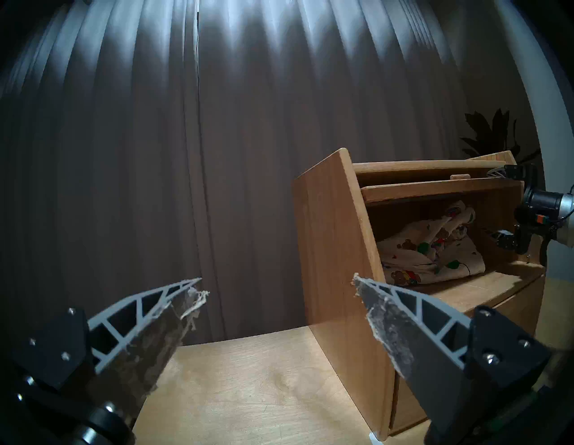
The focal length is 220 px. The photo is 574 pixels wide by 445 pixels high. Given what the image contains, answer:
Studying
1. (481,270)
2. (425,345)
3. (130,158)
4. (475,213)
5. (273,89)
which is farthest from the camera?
(273,89)

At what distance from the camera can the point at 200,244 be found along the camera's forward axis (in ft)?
3.371

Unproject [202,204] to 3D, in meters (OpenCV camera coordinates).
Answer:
(-0.393, -0.081, 1.029)

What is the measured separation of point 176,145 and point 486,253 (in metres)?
1.206

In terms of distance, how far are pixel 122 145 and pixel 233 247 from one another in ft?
2.389

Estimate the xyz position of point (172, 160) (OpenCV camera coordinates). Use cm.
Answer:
(-53.0, -28.8, 99.0)

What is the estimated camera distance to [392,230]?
18.38 inches

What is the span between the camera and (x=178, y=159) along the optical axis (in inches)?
39.32

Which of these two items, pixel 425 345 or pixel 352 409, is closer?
pixel 425 345

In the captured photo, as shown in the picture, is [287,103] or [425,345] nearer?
[425,345]

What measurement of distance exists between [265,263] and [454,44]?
221.1 cm

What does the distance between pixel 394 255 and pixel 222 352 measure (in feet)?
1.425

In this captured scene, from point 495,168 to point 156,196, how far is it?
1187 millimetres

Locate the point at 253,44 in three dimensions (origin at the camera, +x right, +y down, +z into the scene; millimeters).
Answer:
(-169, -984, 1093)

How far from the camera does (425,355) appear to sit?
63mm

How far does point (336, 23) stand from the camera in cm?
118.2

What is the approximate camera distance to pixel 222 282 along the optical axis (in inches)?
41.33

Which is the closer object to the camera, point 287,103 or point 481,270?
point 481,270

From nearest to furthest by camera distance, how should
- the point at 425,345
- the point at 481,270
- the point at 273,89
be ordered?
1. the point at 425,345
2. the point at 481,270
3. the point at 273,89

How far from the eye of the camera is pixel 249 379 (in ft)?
1.272

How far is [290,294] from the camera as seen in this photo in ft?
3.609

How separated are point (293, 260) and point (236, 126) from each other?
0.740 meters

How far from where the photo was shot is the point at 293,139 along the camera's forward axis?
44.62 inches
